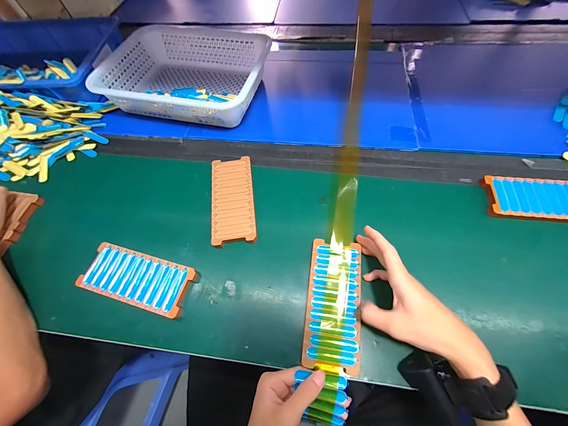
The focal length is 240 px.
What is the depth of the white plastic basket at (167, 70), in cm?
57.2
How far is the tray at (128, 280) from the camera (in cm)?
38.3
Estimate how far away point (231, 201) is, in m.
0.43
